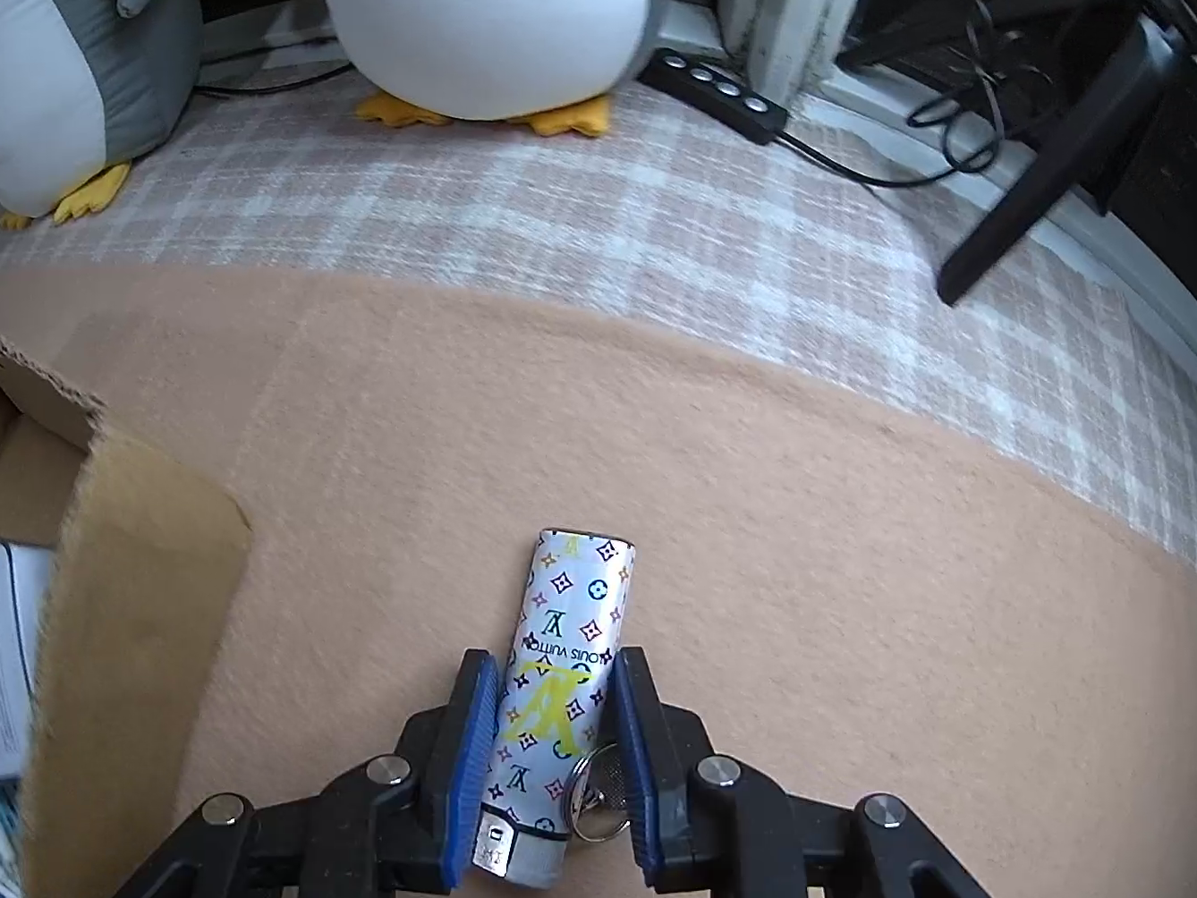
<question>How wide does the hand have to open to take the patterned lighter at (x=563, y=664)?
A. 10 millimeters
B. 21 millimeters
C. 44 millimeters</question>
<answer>B</answer>
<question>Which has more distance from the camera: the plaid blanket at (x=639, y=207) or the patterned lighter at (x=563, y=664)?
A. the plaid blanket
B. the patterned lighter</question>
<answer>A</answer>
